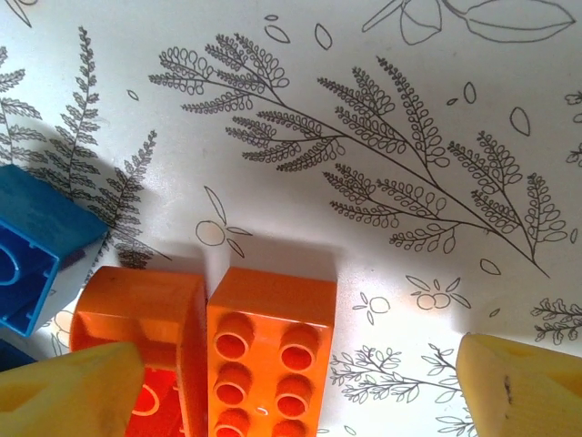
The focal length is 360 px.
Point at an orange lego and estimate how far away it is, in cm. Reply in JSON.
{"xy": [269, 319], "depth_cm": 8.7}
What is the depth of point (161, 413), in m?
0.11
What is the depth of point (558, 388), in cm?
6.4
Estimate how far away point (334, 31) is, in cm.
7.7
